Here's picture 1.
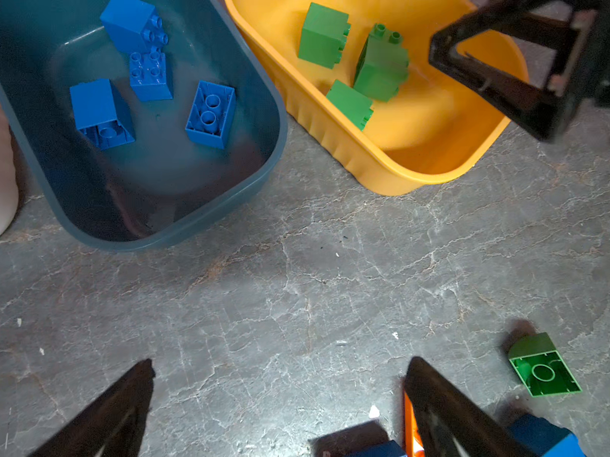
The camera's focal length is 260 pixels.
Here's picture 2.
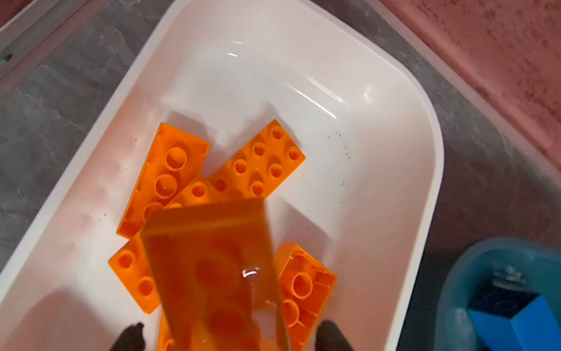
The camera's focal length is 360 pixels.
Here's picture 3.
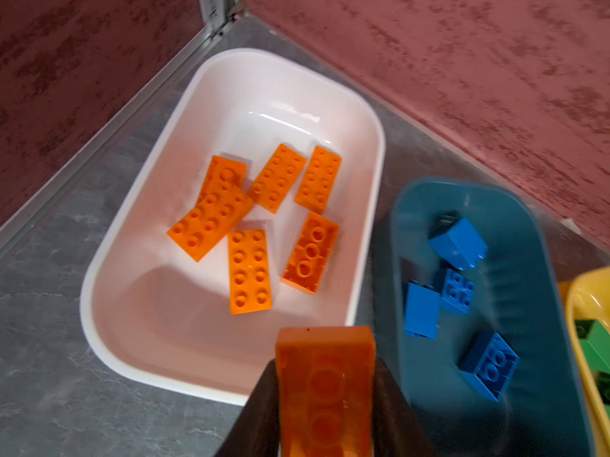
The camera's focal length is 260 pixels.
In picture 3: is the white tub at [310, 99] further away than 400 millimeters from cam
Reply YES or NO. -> NO
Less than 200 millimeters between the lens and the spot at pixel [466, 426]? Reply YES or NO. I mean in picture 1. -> YES
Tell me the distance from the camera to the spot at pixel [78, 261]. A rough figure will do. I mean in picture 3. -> The camera is 219 millimeters from the spot at pixel [78, 261].
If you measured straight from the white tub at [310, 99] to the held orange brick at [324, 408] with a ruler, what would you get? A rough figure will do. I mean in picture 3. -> The distance is about 240 millimeters.
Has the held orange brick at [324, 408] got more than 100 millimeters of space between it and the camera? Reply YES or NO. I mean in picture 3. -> NO
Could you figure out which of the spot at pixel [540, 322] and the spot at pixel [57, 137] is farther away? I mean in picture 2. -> Farther: the spot at pixel [540, 322]
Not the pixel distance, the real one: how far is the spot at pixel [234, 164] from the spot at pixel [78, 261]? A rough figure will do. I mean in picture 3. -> Around 142 millimeters, point to point.
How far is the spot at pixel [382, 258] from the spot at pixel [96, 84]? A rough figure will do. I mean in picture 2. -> Straight line: 189 millimeters.
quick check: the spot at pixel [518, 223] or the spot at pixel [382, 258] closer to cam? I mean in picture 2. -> Closer: the spot at pixel [382, 258]
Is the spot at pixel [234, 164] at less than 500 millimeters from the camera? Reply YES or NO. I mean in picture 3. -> YES
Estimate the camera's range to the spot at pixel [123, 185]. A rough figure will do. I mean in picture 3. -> 240 millimeters, roughly.
